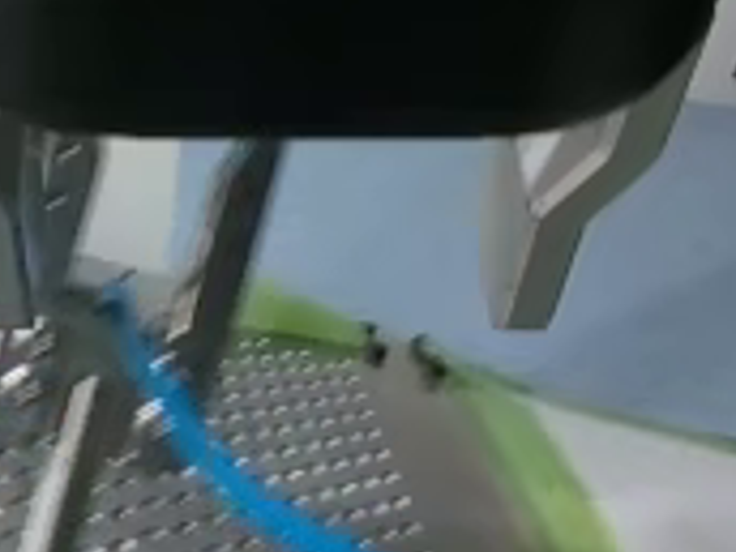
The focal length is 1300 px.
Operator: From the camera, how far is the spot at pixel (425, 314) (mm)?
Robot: Its depth is about 762 mm.
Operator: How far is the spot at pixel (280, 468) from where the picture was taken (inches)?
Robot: It's roughly 18.3 in from the lens.
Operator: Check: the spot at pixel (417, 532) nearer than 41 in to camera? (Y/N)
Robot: Y.
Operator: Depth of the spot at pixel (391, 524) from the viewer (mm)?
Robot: Around 451 mm.
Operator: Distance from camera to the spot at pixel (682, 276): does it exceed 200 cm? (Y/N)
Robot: N.
